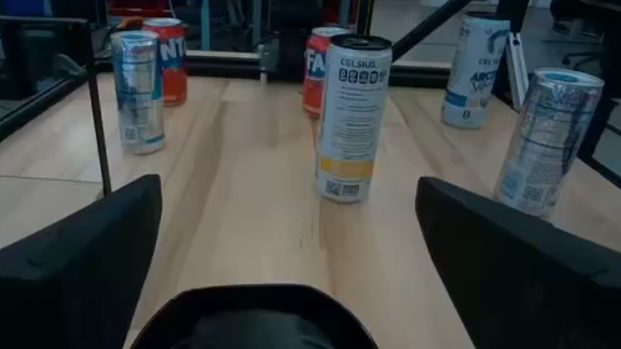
### Depth of the white can located at (x=483, y=30) from the viewer? [cm]
about 52.1 cm

### wondering how long the white can located at (x=483, y=30) is
[cm]
about 15.8 cm

